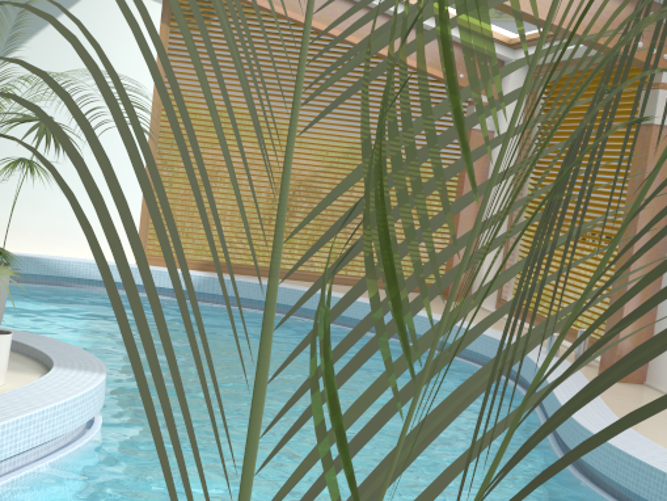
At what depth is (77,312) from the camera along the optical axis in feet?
39.1

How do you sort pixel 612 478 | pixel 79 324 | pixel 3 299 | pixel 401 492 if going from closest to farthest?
pixel 401 492 < pixel 612 478 < pixel 3 299 < pixel 79 324

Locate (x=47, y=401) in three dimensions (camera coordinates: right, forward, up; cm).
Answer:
(-160, 638, -85)

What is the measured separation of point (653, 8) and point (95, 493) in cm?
642

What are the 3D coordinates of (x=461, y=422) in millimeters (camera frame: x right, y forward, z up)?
(971, 8930, -1315)

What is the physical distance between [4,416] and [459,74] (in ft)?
32.6

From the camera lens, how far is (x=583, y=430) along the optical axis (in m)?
7.69

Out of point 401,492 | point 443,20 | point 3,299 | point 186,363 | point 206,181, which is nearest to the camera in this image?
point 443,20

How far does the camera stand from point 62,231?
1439 centimetres

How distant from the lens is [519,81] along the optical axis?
1462cm

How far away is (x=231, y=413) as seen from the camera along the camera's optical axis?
26.9 ft

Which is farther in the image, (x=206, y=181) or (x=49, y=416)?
(x=49, y=416)

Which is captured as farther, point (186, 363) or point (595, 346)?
point (186, 363)

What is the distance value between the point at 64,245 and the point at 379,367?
17.4ft

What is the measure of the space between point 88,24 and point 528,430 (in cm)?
806

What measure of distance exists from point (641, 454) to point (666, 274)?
3.36 meters

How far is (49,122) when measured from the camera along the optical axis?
964mm

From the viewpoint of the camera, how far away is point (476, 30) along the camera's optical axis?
501mm

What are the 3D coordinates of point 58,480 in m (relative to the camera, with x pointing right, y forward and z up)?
(-1.47, 6.06, -1.23)

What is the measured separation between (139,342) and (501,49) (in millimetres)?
6395

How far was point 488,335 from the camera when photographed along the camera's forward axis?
11.6 meters

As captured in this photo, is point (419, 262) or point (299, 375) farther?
point (299, 375)

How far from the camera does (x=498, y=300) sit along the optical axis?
1476 cm
